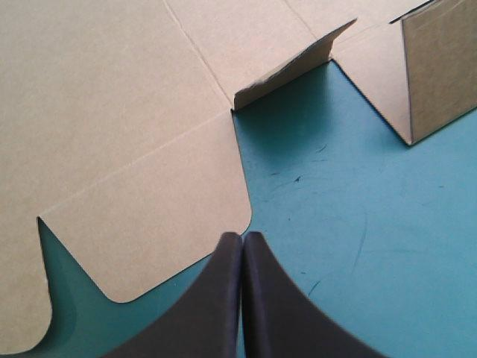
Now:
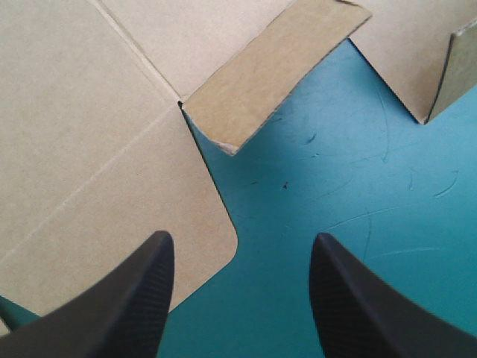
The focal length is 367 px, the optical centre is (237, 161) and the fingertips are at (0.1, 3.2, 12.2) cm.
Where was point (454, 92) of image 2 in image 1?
[425, 105]
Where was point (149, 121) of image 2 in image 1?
[205, 117]
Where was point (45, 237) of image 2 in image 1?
[105, 188]
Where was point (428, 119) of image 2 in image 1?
[413, 138]
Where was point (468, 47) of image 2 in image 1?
[418, 41]
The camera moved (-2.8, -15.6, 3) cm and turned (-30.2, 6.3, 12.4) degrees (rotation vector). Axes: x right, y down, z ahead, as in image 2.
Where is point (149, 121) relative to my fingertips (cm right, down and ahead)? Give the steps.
Match in image 1: (205, 117)
Lens distortion: small
Without the rotation = (205, 117) rotated by (30.2, -6.3, -12.4) degrees = (114, -101)
Parallax in y = -101 - 121 = -222 px
Pixels from centre = -101 - 161 = -262 px
Depth = (focal length * move down - pixels from centre * move ahead) / parallax = (367 * (-15.6) - (-262) * 3) / (-222) = (-5725.2 - (-786)) / (-222) = -4939.2 / (-222) = 22.2 cm
Right of the camera = (x - centre x) * depth / focal length = (149 - 237) * 22.2 / 367 = -5.3 cm
Down from the camera = (y - centre y) * depth / focal length = (121 - 161) * 22.2 / 367 = -2.4 cm
Offset = (right, down, depth) - fingertips = (-5.3, -2.4, 22.2) - (0.1, 3.2, 12.2) = (-5.4, -5.6, 10.0) cm
Would closing now pinch that exact spot? no
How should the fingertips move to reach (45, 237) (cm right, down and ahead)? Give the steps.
Match in image 1: (105, 188)
Lens distortion: small
Without the rotation = (105, 188) rotated by (30.2, -6.3, -12.4) degrees = (30, 19)
Parallax in y = 19 - 237 = -218 px
Pixels from centre = 19 - 161 = -142 px
Depth = (focal length * move down - pixels from centre * move ahead) / parallax = (367 * (-15.6) - (-142) * 3) / (-218) = (-5725.2 - (-426)) / (-218) = -5299.2 / (-218) = 24.3 cm
Right of the camera = (x - centre x) * depth / focal length = (45 - 237) * 24.3 / 367 = -12.7 cm
Down from the camera = (y - centre y) * depth / focal length = (237 - 161) * 24.3 / 367 = 5.0 cm
Offset = (right, down, depth) - fingertips = (-12.7, 5.0, 24.3) - (0.1, 3.2, 12.2) = (-12.8, 1.8, 12.1) cm
Would closing now pinch that exact spot? no
